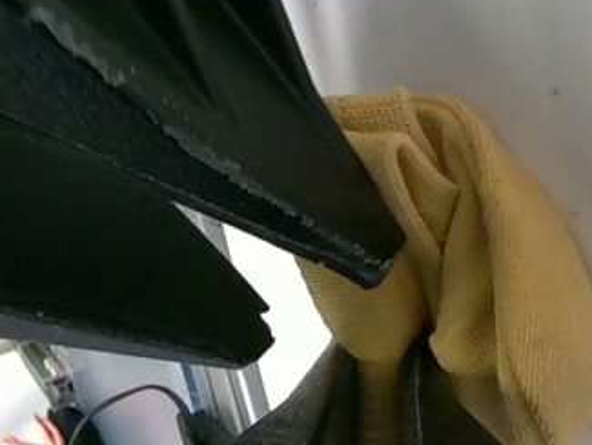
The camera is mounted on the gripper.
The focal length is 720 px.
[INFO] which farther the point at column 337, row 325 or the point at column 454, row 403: the point at column 337, row 325
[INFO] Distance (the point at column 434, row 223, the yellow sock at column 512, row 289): 0.020 m
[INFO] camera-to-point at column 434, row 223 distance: 0.119 m
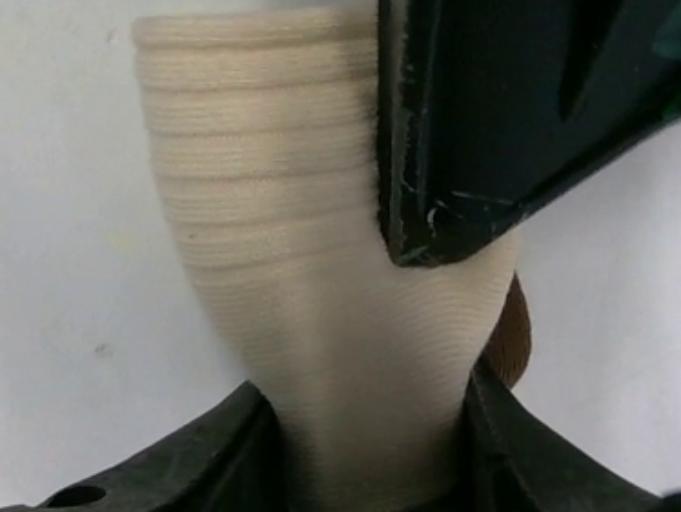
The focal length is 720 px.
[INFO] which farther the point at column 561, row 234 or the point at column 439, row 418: the point at column 561, row 234
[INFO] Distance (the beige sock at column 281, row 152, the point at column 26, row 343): 0.077 m
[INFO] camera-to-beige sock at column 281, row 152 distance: 0.098 m
